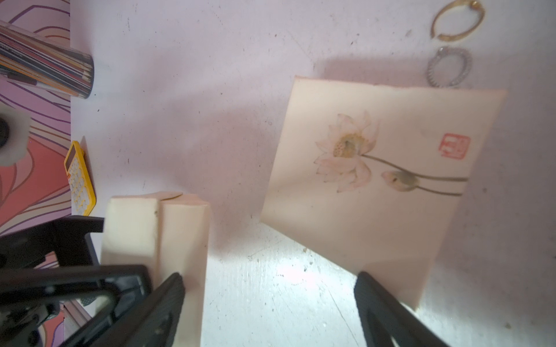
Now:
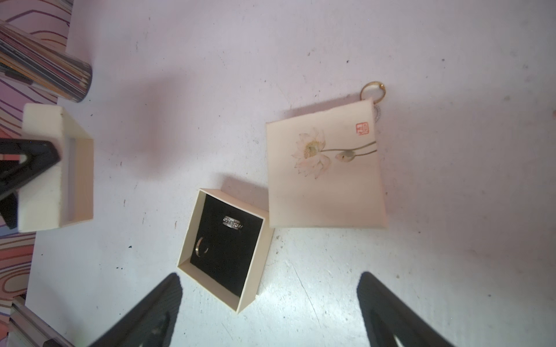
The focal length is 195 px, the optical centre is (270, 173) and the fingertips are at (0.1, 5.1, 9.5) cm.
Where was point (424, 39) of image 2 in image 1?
out of view
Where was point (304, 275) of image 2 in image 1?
[344, 303]
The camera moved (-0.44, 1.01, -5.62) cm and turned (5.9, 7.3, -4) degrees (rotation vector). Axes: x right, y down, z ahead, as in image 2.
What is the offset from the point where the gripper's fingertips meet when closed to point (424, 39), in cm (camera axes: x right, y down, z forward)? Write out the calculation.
In image 1: out of view, so can't triangulate
Estimated depth ≈ 17.1 cm
Right of the camera ≈ 13.6 cm
Down from the camera ≈ -11.0 cm
From the fingertips = (right, down, depth) - fingertips = (13.6, -11.0, 17.1) - (0.1, 5.1, 9.5) = (13.5, -16.1, 7.6) cm
Between the fingers? no
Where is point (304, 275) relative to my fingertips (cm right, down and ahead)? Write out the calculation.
In image 1: (344, 303)
Lens distortion: small
Without the rotation = (344, 303) rotated by (-5.9, -7.3, 4) degrees = (311, 333)
Disparity in y = 333 - 275 = 58 px
Pixels from centre = 333 - 173 = 160 px
Depth = (focal length × move down - pixels from centre × move ahead) / disparity = (195 × 1.01 - 160 × (-5.62)) / 58 = (196.95 - (-899.2)) / 58 = 1096.15 / 58 = 18.9 cm
Right of the camera ≈ 3.4 cm
Down from the camera ≈ 9.3 cm
From the fingertips = (right, down, depth) - fingertips = (3.4, 9.3, 18.9) - (0.1, 5.1, 9.5) = (3.3, 4.2, 9.4) cm
Between the fingers? no
